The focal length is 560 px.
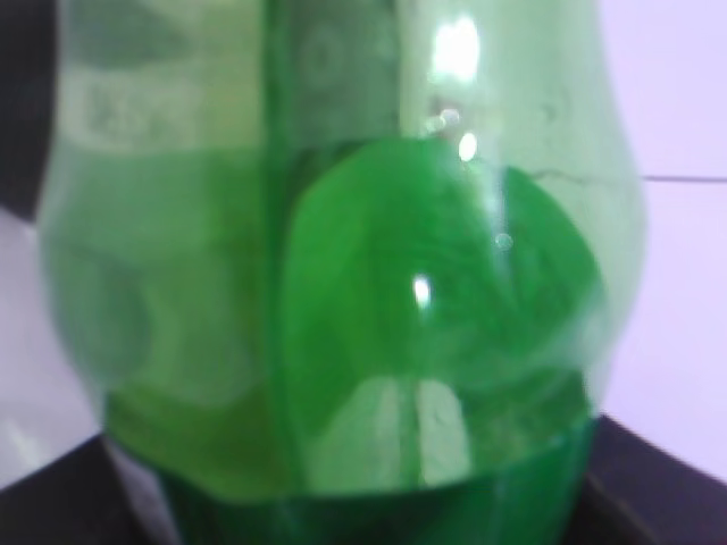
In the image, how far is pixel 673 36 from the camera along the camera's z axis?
0.311m

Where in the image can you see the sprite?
(341, 284)

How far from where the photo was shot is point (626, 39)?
0.314 metres

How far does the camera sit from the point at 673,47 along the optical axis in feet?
1.020

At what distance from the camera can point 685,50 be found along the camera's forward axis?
0.308 meters
